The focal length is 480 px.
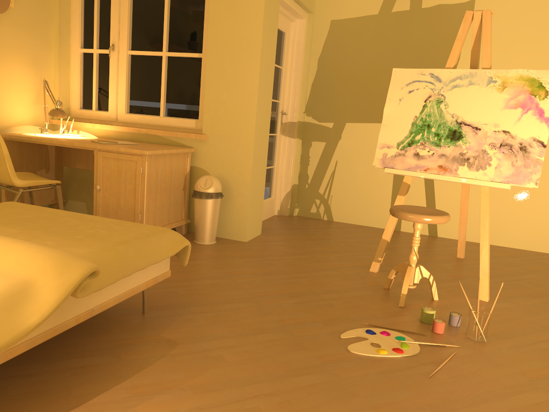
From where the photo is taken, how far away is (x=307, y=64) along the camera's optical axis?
492 centimetres

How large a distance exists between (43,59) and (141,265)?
3.00 meters

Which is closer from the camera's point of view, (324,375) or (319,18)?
(324,375)

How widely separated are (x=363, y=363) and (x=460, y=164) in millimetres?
1616

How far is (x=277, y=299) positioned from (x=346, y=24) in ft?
10.5

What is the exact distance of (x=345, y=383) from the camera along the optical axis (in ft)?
6.18

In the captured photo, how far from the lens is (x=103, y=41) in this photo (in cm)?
428

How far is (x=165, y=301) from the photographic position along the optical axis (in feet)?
8.36

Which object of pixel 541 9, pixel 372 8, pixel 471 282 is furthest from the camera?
pixel 372 8

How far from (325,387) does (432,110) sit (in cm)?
211

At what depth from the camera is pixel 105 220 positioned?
2435mm

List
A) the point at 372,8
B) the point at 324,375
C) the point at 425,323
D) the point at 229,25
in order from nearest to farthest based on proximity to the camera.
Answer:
1. the point at 324,375
2. the point at 425,323
3. the point at 229,25
4. the point at 372,8

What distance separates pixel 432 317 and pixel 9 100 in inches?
143

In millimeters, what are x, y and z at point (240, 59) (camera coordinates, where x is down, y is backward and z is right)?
(-1141, -3713, -262)

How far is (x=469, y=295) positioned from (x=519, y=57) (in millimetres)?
2475

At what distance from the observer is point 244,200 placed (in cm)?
387

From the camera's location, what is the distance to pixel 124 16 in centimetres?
414

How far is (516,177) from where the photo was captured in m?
2.89

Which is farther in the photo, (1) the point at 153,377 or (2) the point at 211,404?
(1) the point at 153,377

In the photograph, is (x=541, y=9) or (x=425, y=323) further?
(x=541, y=9)

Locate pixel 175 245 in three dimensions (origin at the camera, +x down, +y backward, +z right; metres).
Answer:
(0.19, -2.31, -0.48)

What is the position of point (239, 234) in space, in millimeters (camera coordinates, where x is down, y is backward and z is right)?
(232, -3925, -290)

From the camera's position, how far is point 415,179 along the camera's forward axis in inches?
187
